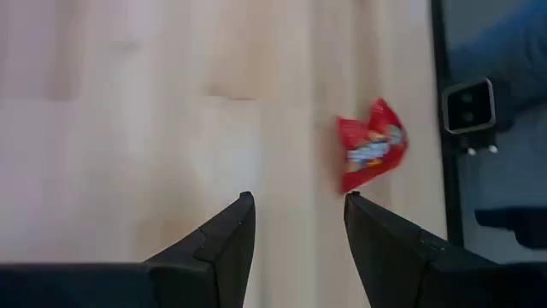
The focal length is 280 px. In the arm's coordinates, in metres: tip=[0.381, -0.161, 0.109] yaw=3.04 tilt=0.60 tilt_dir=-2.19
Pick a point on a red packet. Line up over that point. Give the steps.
Red packet: pixel (371, 154)
Going straight down, the gripper lands at: (244, 204)
Error right in the picture ≈ 0.103 m
Error up in the picture ≈ 0.041 m
Picture right, in the arm's axes = (cos(yaw), sin(yaw)) = (cos(3.04), sin(3.04)) = (-0.995, 0.101)
Picture up, in the arm's axes = (-sin(yaw), cos(yaw)) = (-0.101, -0.995)
Move = error right × picture right + error up × picture up = 0.103 × (-0.995, 0.101) + 0.041 × (-0.101, -0.995) = (-0.107, -0.030) m
Target = tip + move = (0.381, -0.161) + (-0.107, -0.030) = (0.274, -0.191) m
Length of the move = √((-0.107)² + (-0.030)²) = 0.111 m
Lined up already (within 0.02 m)? 0.111 ≥ 0.02, so no
